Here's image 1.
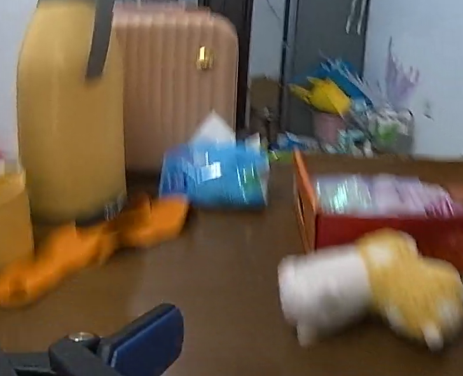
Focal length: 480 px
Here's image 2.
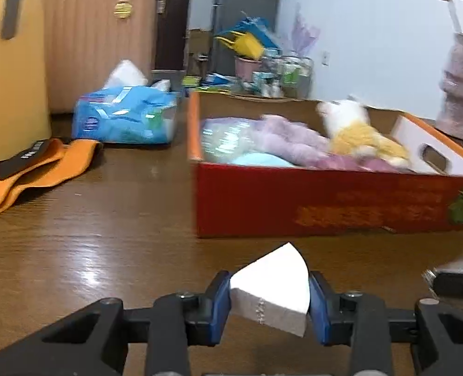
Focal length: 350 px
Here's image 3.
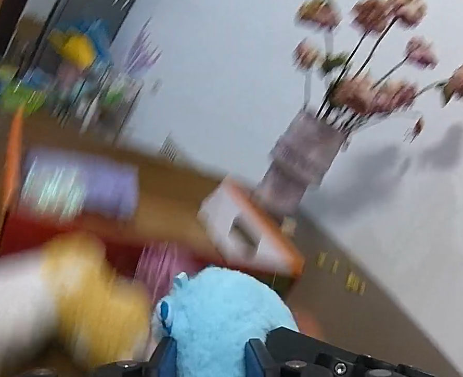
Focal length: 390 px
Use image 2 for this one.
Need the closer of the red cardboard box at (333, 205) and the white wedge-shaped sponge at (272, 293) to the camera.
The white wedge-shaped sponge
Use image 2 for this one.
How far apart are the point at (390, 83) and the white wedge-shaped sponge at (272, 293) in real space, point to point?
56.2 inches
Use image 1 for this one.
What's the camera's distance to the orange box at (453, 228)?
14.8 inches
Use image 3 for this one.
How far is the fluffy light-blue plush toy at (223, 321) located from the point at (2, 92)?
116.5 inches
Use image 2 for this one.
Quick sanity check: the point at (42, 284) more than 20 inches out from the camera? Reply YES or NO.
NO
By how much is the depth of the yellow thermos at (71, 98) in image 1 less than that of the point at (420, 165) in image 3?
13.9 inches
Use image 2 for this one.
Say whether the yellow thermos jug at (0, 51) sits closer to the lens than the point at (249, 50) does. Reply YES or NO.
YES
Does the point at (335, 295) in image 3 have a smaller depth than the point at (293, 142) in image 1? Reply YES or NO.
YES
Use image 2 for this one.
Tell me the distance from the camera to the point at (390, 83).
51.4 inches
